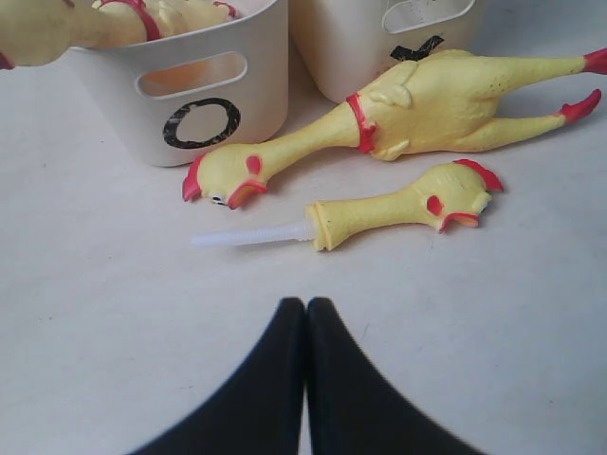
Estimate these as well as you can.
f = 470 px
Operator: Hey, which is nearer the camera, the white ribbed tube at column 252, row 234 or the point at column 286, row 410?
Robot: point at column 286, row 410
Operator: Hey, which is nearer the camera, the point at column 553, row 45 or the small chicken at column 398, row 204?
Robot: small chicken at column 398, row 204
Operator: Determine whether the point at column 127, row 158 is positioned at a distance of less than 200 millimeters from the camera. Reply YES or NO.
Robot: NO
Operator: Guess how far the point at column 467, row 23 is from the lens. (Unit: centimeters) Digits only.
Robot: 39.9
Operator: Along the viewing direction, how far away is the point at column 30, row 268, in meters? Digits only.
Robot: 0.378
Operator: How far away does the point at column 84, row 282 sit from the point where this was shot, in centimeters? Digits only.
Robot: 37.0
